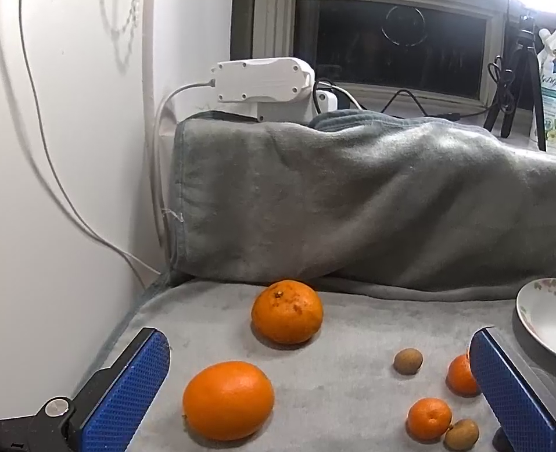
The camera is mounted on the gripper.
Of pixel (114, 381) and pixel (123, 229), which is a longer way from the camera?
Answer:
pixel (123, 229)
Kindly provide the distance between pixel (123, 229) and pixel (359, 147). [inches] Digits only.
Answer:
11.1
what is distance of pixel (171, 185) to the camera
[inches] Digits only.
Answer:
15.8
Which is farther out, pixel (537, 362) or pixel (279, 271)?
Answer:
pixel (279, 271)
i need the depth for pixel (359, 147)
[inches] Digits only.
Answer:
14.3
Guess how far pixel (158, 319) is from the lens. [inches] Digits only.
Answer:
15.1
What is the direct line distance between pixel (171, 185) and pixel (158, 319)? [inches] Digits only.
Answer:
6.1
